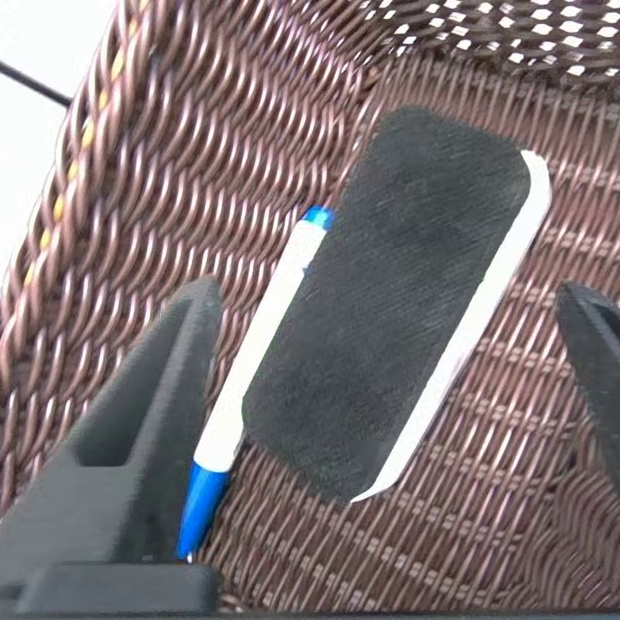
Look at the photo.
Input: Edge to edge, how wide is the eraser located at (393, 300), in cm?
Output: Around 6.0 cm.
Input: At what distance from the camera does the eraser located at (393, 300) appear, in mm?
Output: Around 175 mm.
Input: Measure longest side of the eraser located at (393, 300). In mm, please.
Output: Around 124 mm.
